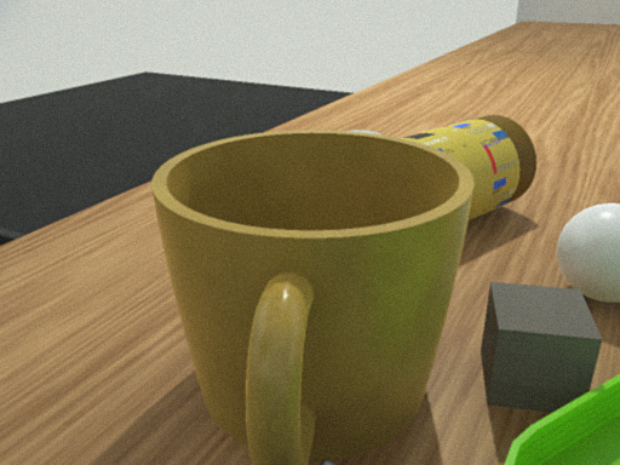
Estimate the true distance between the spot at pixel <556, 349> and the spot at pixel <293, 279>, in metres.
0.084 metres.
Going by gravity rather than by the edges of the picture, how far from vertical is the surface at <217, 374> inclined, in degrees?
7 degrees.
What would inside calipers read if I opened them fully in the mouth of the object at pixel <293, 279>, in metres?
0.075 metres.
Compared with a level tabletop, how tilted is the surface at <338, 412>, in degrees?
82 degrees.
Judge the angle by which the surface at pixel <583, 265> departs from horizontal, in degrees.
89 degrees.
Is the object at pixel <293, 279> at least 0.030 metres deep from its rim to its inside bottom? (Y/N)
Y.
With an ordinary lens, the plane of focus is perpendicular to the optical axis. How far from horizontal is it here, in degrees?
65 degrees.
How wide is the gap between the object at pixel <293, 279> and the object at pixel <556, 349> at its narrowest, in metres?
0.014 metres.
